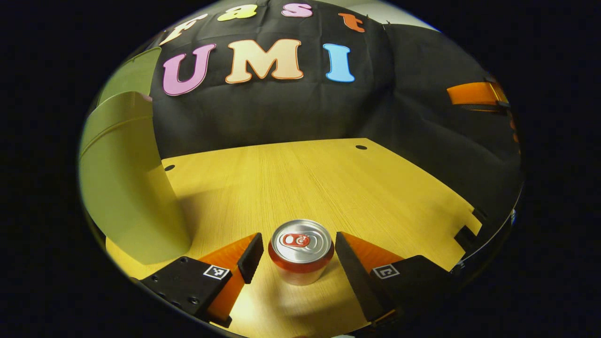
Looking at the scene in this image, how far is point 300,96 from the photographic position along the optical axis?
1.960 ft

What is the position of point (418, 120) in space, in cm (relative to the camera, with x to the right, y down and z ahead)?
(61.1, -29.3, 54.8)

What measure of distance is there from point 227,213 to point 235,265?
8.36 inches

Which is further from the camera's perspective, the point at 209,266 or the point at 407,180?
the point at 407,180

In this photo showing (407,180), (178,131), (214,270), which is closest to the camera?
(214,270)

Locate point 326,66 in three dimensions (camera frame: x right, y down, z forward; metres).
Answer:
(0.122, -0.547, 0.523)

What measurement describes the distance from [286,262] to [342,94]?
0.721m

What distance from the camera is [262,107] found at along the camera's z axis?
1.921 feet

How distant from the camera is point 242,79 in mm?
486

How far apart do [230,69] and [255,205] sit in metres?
0.633

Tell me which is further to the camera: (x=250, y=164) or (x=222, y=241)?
(x=250, y=164)

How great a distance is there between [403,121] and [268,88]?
68.3cm

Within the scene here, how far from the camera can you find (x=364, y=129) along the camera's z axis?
2.193ft

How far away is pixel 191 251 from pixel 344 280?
0.837ft

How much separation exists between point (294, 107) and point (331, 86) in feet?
0.686

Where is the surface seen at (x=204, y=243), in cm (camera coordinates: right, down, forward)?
(-16.8, 14.5, 19.0)

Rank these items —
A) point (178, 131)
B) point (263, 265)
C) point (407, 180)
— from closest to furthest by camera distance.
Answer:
point (263, 265) < point (407, 180) < point (178, 131)

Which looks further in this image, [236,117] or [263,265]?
[236,117]

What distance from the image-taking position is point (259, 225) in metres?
0.244

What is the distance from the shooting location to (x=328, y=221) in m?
0.256

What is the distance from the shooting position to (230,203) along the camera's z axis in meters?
0.290

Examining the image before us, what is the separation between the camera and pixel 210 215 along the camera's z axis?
25.2 centimetres

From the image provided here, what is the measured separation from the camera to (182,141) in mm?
533
